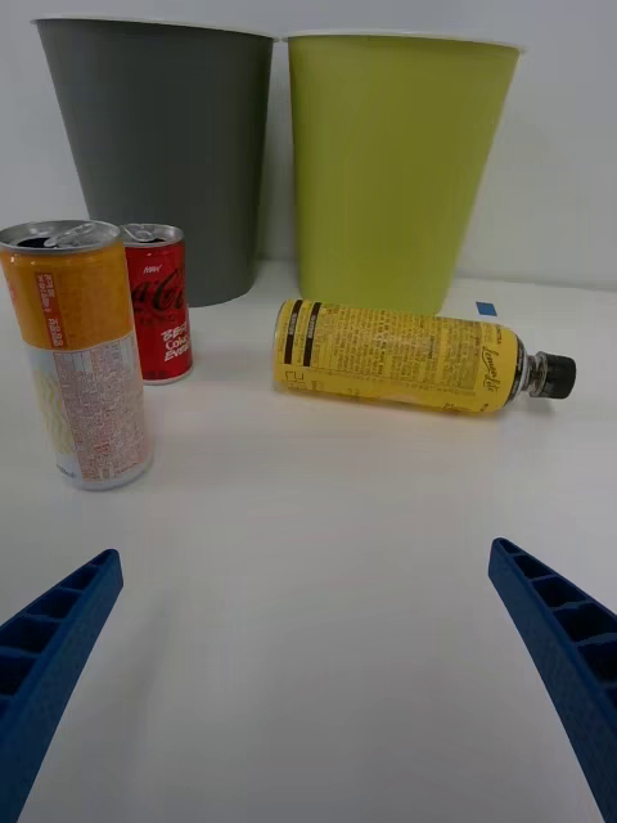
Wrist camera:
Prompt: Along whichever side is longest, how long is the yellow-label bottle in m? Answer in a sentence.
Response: My estimate is 0.205 m.

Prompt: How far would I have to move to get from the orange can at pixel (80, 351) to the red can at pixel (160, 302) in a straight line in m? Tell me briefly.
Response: Estimated: 0.122 m.

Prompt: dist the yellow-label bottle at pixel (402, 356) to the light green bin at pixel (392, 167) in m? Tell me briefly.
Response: Looks like 0.179 m.

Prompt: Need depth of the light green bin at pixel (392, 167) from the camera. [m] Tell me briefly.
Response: 0.409 m, roughly.

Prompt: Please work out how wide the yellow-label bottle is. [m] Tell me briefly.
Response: About 0.062 m across.

